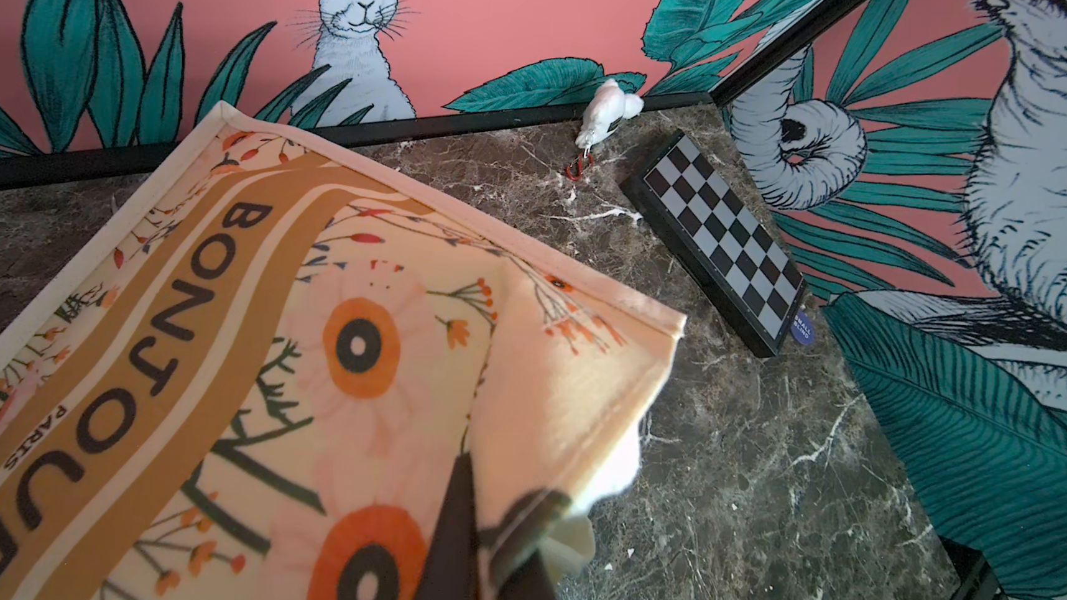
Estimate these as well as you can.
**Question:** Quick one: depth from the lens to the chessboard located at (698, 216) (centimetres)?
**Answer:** Maybe 56.1 centimetres.

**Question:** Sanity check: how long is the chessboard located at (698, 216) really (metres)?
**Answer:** Probably 0.280 metres.

